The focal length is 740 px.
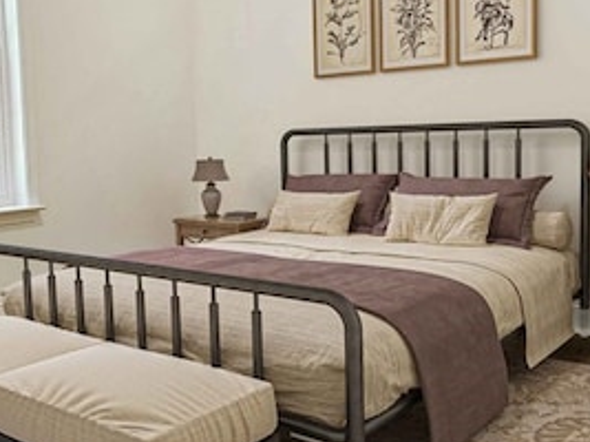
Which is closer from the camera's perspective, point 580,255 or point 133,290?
point 133,290

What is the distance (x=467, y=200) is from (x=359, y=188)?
74 centimetres

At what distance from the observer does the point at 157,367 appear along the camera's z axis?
2.02m

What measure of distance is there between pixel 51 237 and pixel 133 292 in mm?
1966

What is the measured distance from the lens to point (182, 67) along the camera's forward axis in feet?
17.0

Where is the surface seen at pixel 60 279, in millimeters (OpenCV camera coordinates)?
(-926, 229, 2885)

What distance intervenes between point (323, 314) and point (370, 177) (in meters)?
1.99

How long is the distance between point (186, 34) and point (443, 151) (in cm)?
212

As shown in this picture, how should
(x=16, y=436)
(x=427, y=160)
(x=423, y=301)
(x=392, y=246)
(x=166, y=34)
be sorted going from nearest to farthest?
(x=16, y=436) → (x=423, y=301) → (x=392, y=246) → (x=427, y=160) → (x=166, y=34)

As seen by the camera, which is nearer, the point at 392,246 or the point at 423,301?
the point at 423,301

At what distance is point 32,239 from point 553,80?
3029 mm

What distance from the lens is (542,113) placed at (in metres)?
3.83

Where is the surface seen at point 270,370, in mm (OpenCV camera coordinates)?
(-72, 431, 2143)

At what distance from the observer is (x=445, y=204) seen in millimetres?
3610

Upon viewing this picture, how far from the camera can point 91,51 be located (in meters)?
4.56

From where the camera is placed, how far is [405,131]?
13.8 ft

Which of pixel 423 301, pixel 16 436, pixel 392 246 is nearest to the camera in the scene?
pixel 16 436

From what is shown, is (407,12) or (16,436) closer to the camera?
(16,436)

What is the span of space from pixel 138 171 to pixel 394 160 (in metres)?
1.73

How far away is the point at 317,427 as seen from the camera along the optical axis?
2.10m

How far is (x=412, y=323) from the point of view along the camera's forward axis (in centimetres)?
231

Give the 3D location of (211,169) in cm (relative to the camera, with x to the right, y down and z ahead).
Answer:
(-54, -33, 466)

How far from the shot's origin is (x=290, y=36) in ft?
15.5
